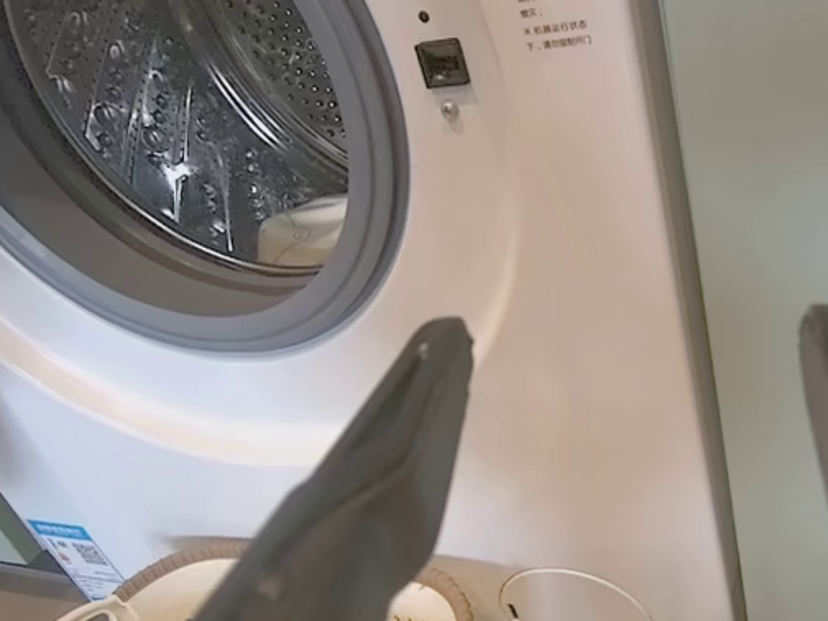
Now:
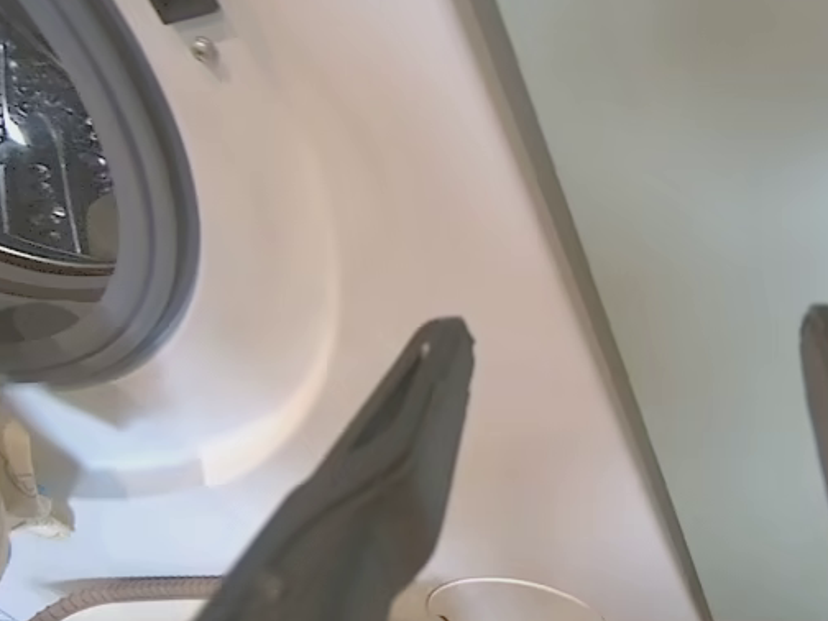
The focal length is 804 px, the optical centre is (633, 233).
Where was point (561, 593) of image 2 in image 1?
[620, 592]
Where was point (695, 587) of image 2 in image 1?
[739, 598]
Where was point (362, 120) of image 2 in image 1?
[560, 172]
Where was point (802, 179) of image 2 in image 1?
out of view
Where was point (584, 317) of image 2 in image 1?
[691, 342]
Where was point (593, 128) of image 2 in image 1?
[728, 197]
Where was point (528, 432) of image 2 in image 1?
[626, 436]
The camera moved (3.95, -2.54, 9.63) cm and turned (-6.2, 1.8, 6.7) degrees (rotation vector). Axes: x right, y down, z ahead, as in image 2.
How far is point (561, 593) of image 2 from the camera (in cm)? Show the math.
In image 1: (620, 592)
Lens distortion: small
Corrected for the turn = (620, 592) rotated by (6.2, -1.8, -6.7) degrees = (631, 493)
Parallax in y = 493 − 593 = -100 px
Pixels from centre = 493 − 233 = 260 px
Depth = (focal length × move down − pixels from centre × move ahead) ÷ parallax = (804 × (-2.54) − 260 × 9.63) ÷ (-100) = (-2042.16 − 2503.8) ÷ (-100) = -4545.96 ÷ (-100) = 45.5 cm
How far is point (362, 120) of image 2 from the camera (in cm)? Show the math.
In image 1: (560, 172)
Lens distortion: small
Corrected for the turn = (560, 172) rotated by (6.2, -1.8, -6.7) degrees = (521, 94)
Parallax in x = 521 − 362 = 159 px
Pixels from centre = 521 − 633 = -112 px
Depth = (focal length × move right − pixels from centre × move ahead) ÷ parallax = (804 × 3.95 − (-112) × 9.63) ÷ 159 = (3175.8 − (-1078.56)) ÷ 159 = 4254.36 ÷ 159 = 26.8 cm
